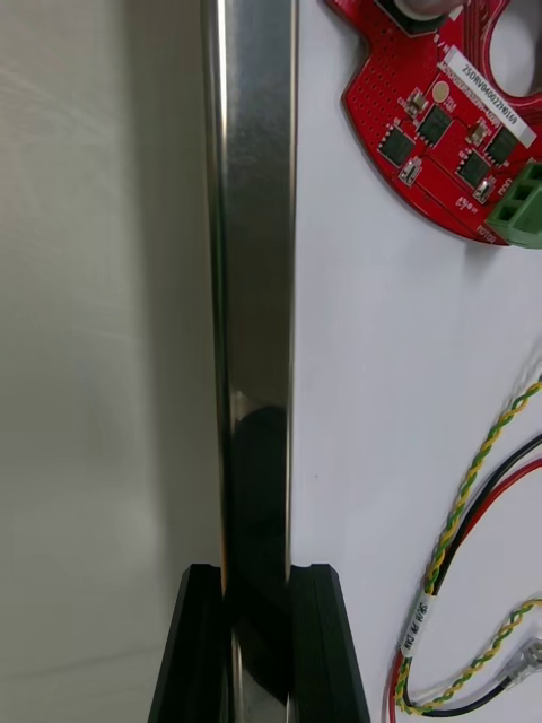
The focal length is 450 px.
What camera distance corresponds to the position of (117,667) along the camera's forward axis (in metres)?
0.148

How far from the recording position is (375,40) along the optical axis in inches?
4.21

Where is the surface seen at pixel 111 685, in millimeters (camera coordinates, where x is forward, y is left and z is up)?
(150, 51, -110)

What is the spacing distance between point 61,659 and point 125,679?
0.024 meters

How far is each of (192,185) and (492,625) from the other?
0.228m

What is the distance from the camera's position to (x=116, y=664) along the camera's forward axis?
5.83 inches

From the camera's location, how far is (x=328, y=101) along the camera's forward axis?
0.360ft

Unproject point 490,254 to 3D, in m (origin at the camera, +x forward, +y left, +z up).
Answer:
(0.138, -0.071, 0.033)

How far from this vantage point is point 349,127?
4.45 inches

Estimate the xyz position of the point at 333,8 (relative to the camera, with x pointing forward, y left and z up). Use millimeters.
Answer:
(103, -17, 83)

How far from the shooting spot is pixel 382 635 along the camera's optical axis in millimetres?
184

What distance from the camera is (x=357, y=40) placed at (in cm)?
10.7

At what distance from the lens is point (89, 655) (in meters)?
0.144

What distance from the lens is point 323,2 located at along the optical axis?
4.04 inches
